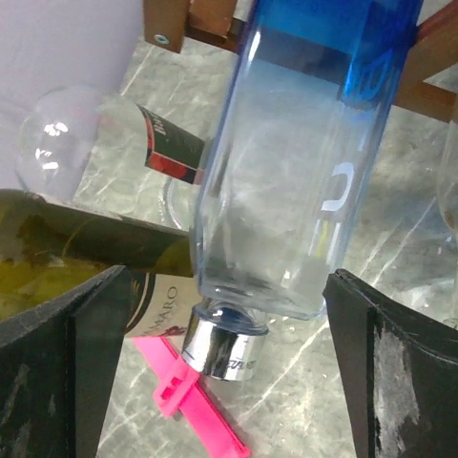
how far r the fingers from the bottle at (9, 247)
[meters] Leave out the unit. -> 0.103
